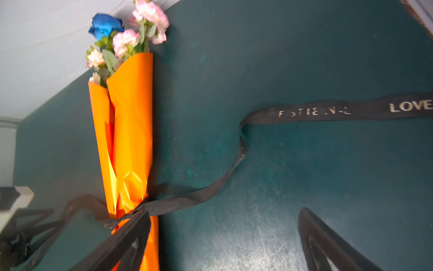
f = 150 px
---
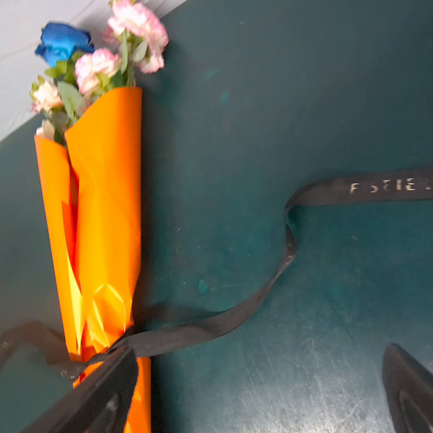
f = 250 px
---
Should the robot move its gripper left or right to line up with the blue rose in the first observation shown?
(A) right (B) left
B
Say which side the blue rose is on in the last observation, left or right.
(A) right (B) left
B
